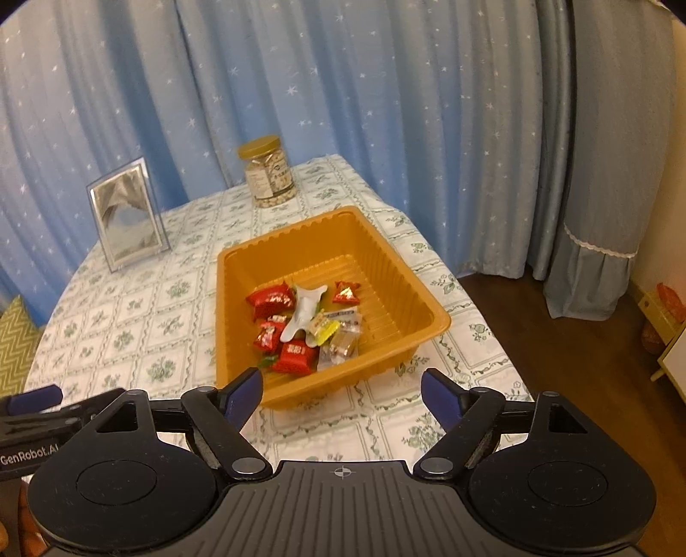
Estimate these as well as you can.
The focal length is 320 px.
Operator: Let me check the distance from the orange plastic tray at <386, 257> to the point at <499, 89>. [mm]
Robot: About 1001 millimetres
Operator: Please report the distance between the lens and the orange plastic tray at <386, 257>. [mm]
Robot: About 361 millimetres
Operator: Tell me: the green floral tablecloth at <142, 309> or the point at <156, 207>, which is nearer the camera?
Robot: The green floral tablecloth at <142, 309>
Operator: Taking depth into account, what's the distance between the green floral tablecloth at <142, 309> and the point at <156, 207>? [mm]
Robot: About 228 millimetres
Operator: Can you tell how far the point at <485, 363> is from the camera? [mm]
Robot: About 299 millimetres
